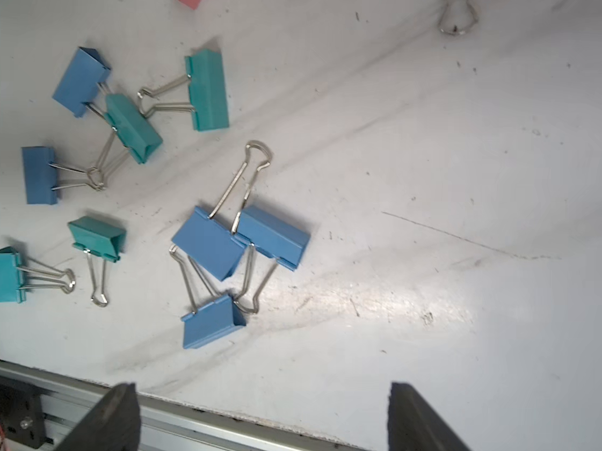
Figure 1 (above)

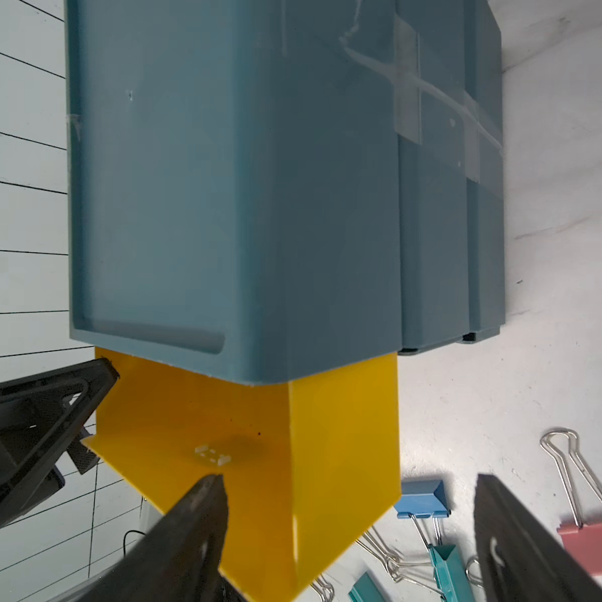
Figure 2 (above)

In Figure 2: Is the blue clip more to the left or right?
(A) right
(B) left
(A) right
